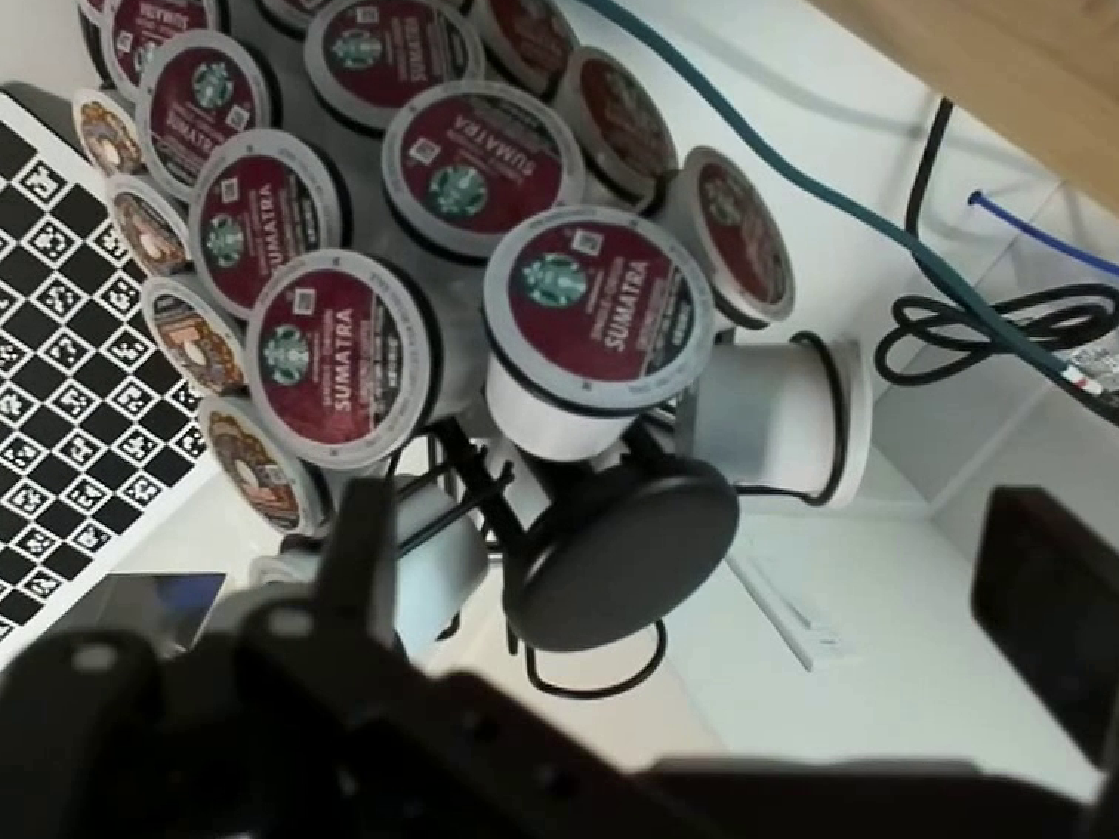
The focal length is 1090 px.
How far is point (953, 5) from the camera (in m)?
0.250
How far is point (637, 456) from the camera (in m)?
0.265
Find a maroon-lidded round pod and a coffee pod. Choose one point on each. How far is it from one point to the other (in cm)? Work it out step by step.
Maroon-lidded round pod: pixel (207, 98), depth ≈ 31.3 cm
Coffee pod: pixel (595, 295), depth ≈ 22.8 cm
Offset in the image plane ≈ 12.2 cm
Depth offset = 31.3 - 22.8 = 8.5 cm
Total distance = sqrt(offset in the image plane^2 + depth offset^2) = sqrt(12.2^2 + 8.5^2) = 14.9 cm
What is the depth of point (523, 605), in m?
0.268
